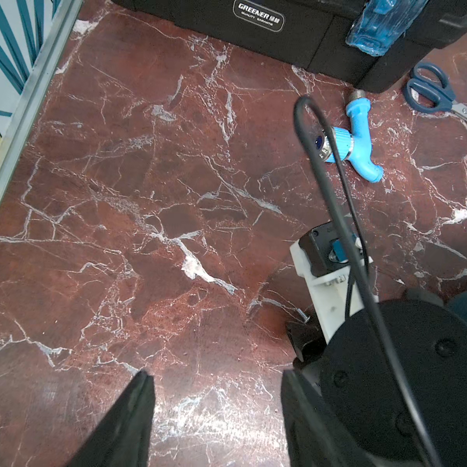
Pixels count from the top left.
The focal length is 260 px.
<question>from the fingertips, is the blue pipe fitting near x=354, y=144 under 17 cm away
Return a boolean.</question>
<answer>false</answer>
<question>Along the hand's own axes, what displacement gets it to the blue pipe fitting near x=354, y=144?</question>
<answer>16.2 cm to the right, then 3.6 cm up, then 25.8 cm forward</answer>
